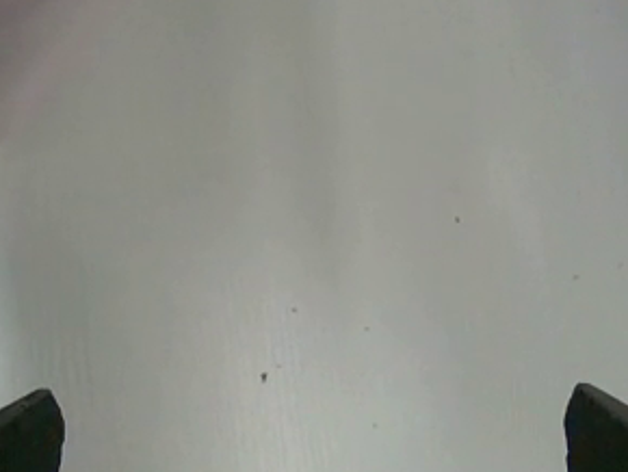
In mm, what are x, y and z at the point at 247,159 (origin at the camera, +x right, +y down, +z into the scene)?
(-32, -36, 410)

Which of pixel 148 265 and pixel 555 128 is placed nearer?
pixel 148 265

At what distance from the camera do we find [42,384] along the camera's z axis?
372mm

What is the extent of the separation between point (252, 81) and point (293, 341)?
127 mm

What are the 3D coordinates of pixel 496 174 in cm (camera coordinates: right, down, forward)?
(9.8, -3.3, 46.0)

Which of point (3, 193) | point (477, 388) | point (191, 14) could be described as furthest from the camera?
point (477, 388)

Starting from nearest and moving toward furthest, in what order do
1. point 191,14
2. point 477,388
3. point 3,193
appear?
1. point 3,193
2. point 191,14
3. point 477,388

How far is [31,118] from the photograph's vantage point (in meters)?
0.38

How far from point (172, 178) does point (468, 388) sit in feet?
0.63

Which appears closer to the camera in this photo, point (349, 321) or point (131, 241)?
point (131, 241)

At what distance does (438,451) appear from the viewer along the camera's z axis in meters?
0.44

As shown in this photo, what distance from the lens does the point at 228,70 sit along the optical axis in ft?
1.34

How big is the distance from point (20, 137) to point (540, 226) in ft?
0.90

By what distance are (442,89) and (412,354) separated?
5.45 inches

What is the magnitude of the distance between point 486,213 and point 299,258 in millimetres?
109

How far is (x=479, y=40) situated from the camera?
45.8 centimetres

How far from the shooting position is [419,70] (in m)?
0.44

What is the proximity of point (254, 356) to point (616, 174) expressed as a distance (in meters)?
0.24

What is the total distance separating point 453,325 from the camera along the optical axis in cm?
44.9

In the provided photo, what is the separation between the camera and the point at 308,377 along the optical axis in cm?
41.9

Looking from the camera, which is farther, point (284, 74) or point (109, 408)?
point (284, 74)

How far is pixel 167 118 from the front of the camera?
0.40 meters

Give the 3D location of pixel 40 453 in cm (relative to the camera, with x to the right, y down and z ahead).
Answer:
(-4.6, 3.6, 13.9)
